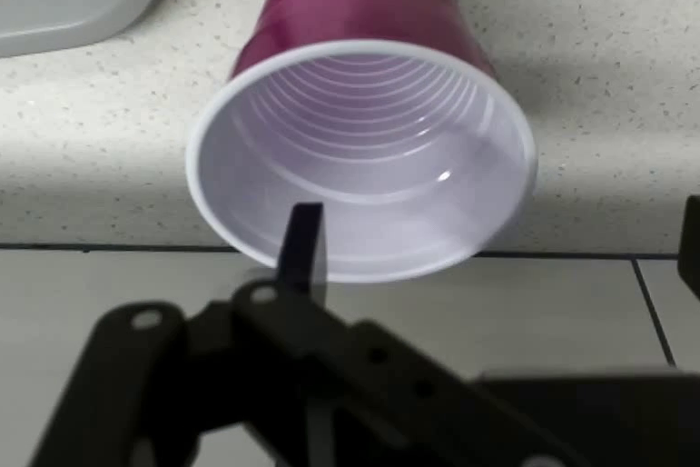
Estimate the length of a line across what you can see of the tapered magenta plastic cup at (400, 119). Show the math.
Physical span ≈ 8.4 cm
Edges: (248, 41), (531, 186)
Span in pixels = √((531 - 248)² + (186 - 41)²) = 318 px
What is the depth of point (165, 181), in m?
0.346
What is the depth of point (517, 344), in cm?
35.5
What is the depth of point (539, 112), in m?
0.319
